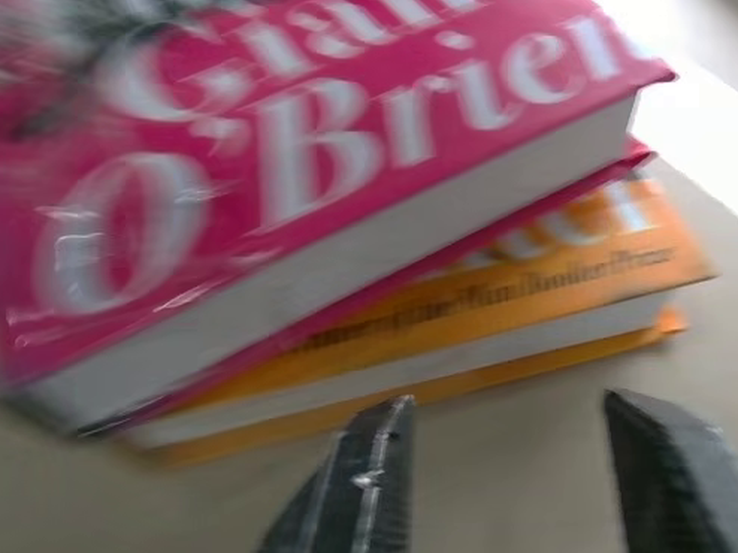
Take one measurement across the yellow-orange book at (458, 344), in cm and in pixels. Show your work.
Real span ≈ 12.9 cm
Edges: (223, 455), (690, 236)
Apparent span = √((690 − 223)² + (455 − 236)²) = 516 px
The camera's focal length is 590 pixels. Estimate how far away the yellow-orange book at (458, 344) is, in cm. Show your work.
Depth = focal length × real span / apparent span = 590 × 12.9 / 516 = 14.8 cm
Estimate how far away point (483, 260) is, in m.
0.14
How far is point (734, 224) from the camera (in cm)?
19.1
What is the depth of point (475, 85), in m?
0.12
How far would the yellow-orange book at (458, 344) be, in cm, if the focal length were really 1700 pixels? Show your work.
Depth = focal length × real span / apparent span = 1700 × 12.9 / 516 = 42.5 cm
